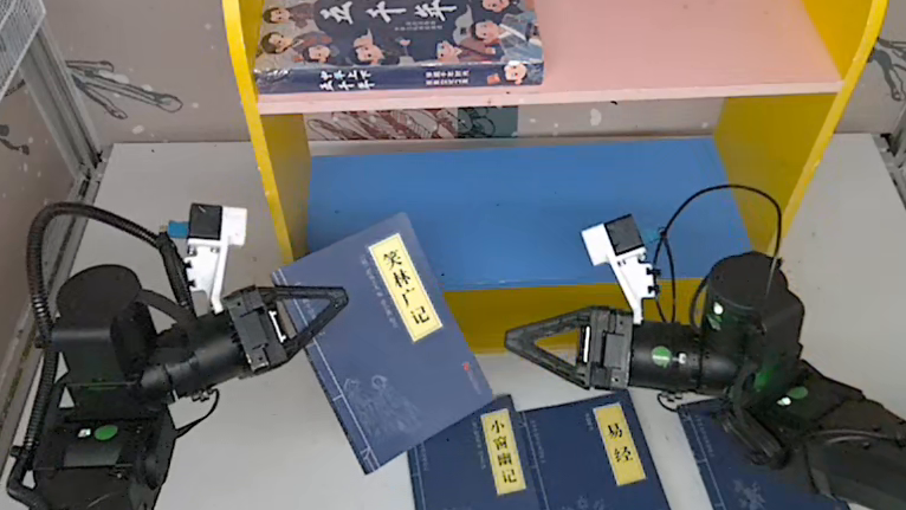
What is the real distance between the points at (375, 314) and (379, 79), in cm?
20.1
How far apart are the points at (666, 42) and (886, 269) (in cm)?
54.2
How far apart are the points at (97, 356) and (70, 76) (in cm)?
70.2
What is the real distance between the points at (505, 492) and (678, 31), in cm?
49.0
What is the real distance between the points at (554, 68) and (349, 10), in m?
0.182
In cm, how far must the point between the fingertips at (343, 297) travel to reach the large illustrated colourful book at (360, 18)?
23.8
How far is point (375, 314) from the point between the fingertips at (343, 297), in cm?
3.2
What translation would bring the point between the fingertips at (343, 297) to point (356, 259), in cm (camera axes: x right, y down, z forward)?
1.0, -3.2, 0.8
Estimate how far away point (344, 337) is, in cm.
72.7
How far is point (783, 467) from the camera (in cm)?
63.5
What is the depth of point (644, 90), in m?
0.715
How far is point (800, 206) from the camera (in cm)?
84.7
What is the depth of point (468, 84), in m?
0.704
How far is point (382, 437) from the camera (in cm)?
71.8
